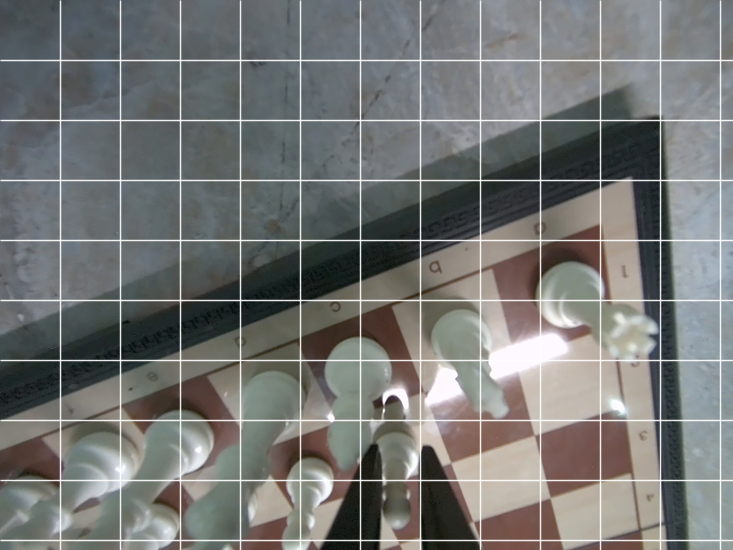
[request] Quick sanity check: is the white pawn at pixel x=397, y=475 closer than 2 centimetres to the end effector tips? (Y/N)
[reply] Y
